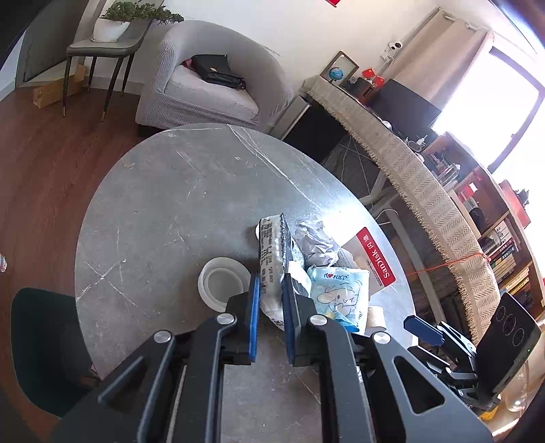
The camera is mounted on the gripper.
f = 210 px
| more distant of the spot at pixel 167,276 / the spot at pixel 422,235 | the spot at pixel 422,235 |
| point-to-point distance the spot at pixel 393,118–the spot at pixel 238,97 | 1111 mm |
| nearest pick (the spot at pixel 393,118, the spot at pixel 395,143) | the spot at pixel 395,143 |
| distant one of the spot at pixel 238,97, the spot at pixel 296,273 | the spot at pixel 238,97 |
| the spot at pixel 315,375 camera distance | 137 mm |
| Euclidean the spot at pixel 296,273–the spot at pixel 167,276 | 88 mm |
